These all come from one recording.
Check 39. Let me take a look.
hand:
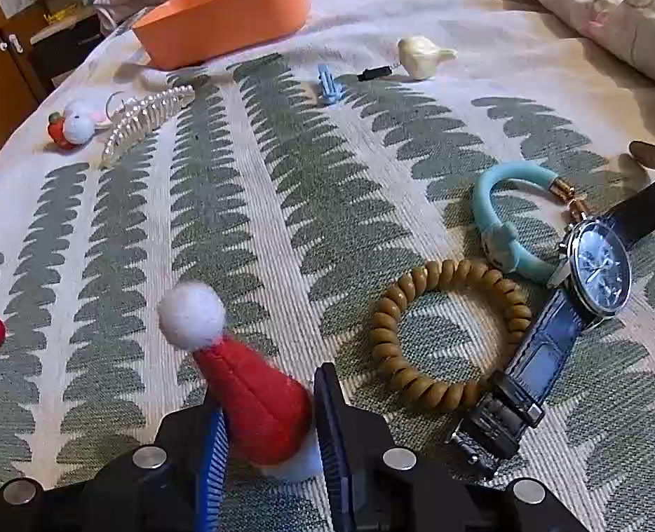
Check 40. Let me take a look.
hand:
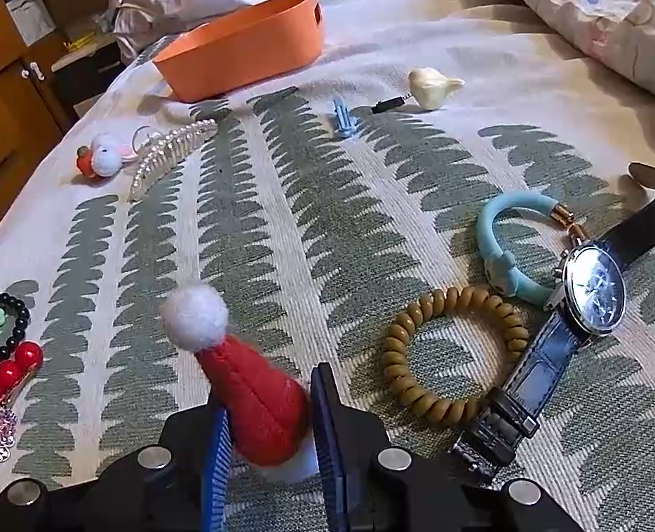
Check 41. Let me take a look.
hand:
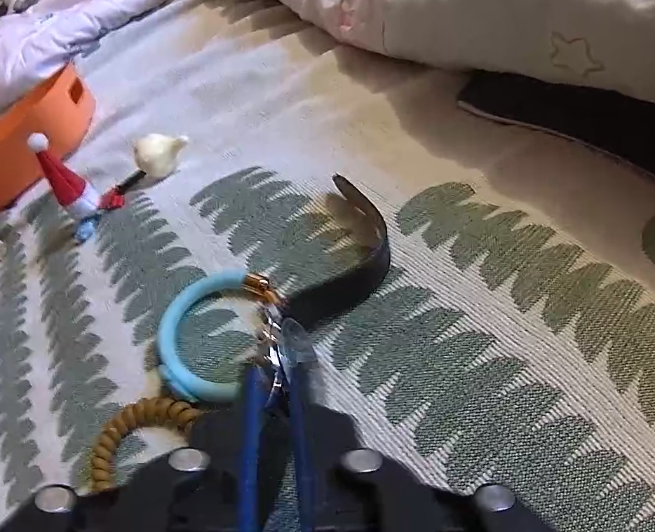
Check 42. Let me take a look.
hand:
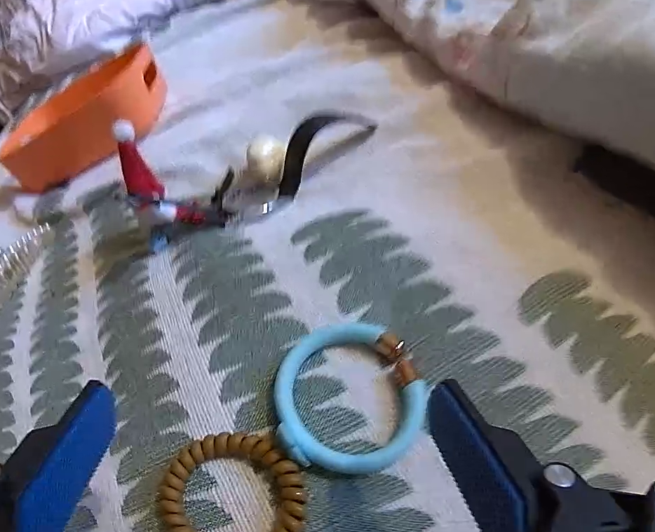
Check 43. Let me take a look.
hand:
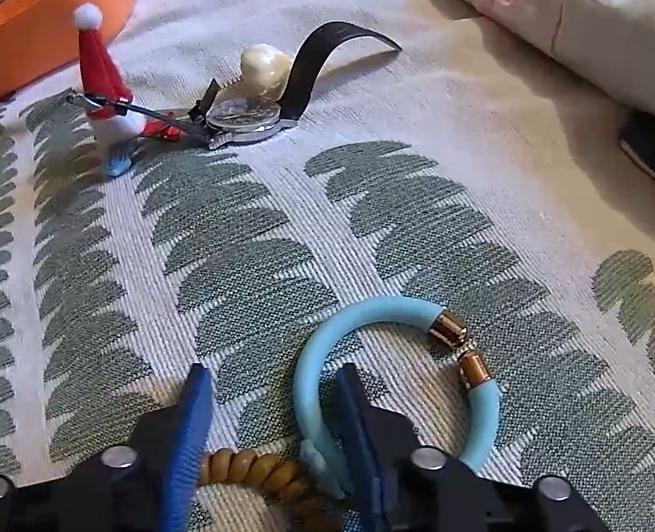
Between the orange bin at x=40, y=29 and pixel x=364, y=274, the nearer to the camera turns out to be pixel x=364, y=274.
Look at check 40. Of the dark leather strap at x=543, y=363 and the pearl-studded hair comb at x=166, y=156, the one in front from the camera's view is the dark leather strap.
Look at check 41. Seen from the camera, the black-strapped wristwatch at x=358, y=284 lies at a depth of 172 millimetres.
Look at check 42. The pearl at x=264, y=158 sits 272 millimetres from the camera.
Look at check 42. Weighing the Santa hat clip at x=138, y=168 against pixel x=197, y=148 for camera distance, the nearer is the Santa hat clip at x=138, y=168.
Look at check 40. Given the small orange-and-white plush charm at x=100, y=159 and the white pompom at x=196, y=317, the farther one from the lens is the small orange-and-white plush charm.
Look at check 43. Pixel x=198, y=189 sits 162 millimetres from the camera.
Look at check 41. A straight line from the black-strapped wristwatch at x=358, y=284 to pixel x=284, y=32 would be 339 millimetres long.
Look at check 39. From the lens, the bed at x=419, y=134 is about 218 millimetres away.
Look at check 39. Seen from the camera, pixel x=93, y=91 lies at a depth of 430 millimetres.
